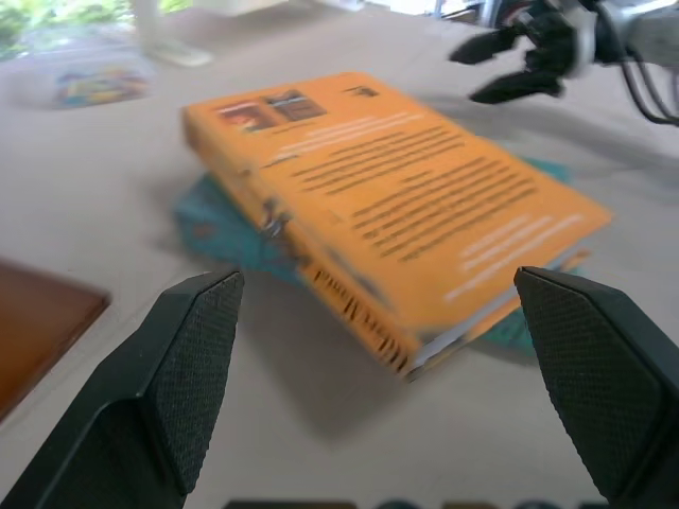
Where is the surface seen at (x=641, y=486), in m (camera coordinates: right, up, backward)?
(0.046, -0.035, -0.063)

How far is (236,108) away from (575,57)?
30.8 cm

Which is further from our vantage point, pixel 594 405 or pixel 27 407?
pixel 27 407

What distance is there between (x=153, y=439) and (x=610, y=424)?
2.87 inches

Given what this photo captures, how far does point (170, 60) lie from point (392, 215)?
1.297 ft

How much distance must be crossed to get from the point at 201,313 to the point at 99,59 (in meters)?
0.479

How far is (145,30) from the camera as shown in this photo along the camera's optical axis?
0.497 meters

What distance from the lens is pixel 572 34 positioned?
14.31 inches

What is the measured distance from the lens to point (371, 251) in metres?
0.195

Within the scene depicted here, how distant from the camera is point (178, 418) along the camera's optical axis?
0.066 m

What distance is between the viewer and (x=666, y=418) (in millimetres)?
58

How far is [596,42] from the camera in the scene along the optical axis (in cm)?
38.0

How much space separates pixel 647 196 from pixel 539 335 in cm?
35.0

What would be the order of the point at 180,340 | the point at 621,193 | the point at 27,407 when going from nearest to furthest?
1. the point at 180,340
2. the point at 27,407
3. the point at 621,193

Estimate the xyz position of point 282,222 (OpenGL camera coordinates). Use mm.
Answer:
(-29, 17, -211)

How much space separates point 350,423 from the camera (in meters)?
0.192

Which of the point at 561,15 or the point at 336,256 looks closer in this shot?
the point at 336,256

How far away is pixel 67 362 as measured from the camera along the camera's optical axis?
205mm

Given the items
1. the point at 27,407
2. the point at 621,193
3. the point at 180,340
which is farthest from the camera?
the point at 621,193

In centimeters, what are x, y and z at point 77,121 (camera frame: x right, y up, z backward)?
(-23.5, 12.2, -37.0)

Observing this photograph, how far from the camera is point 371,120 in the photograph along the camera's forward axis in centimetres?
28.3

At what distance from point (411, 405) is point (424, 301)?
0.190 ft

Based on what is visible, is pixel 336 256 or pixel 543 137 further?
pixel 543 137
